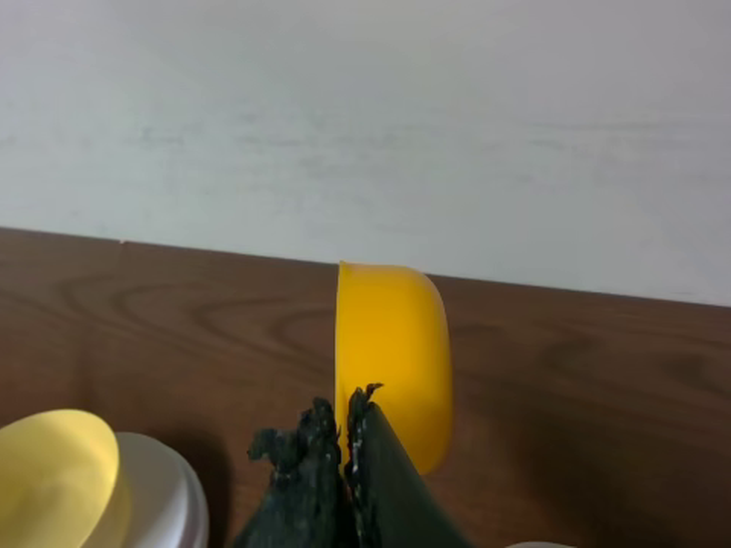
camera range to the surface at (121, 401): 411 millimetres
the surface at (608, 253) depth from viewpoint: 450 millimetres
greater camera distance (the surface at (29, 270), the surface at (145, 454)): the surface at (29, 270)
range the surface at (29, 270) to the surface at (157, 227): 182 millimetres
